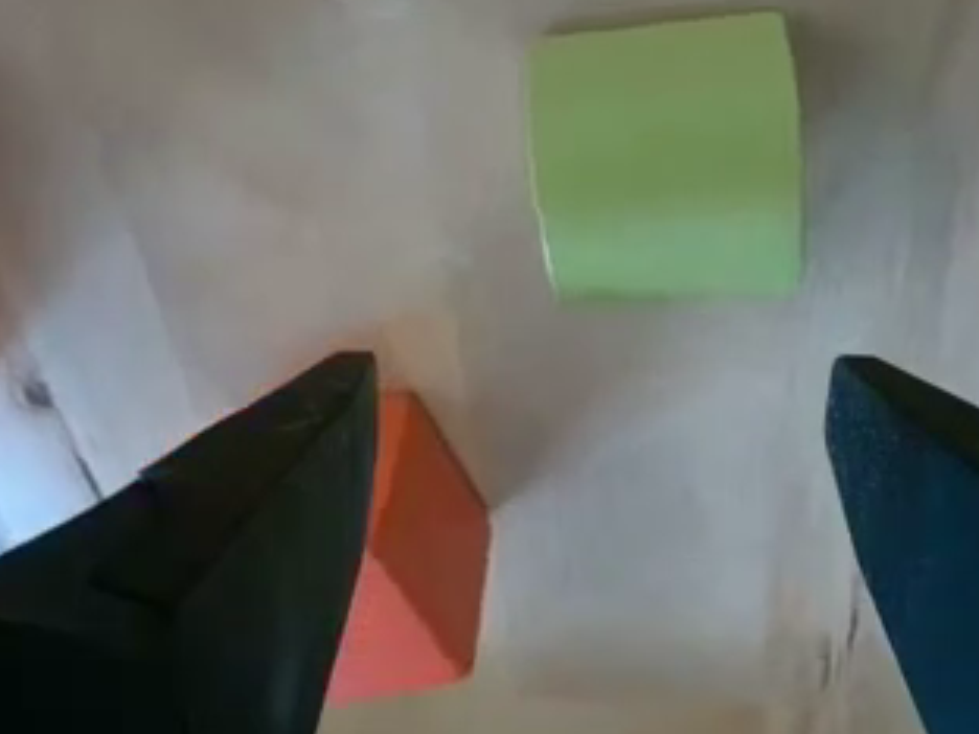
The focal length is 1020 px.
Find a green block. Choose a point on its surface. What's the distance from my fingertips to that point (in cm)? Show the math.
Where the fingertips would meet: at (625, 406), depth ≈ 11.0 cm
Green block: at (666, 123), depth ≈ 10.5 cm
Ahead = object depth - fingertip depth = 10.5 - 11.0 = -0.5 cm
Right of the fingertips ≈ 0.4 cm
Down from the fingertips ≈ -3.0 cm
Distance = √(ahead² + right² + down²) = √((-0.5)² + 0.4² + (-3.0)²) = 3.1 cm
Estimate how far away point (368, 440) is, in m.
0.10
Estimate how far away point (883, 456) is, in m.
0.09
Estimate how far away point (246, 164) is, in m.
0.13
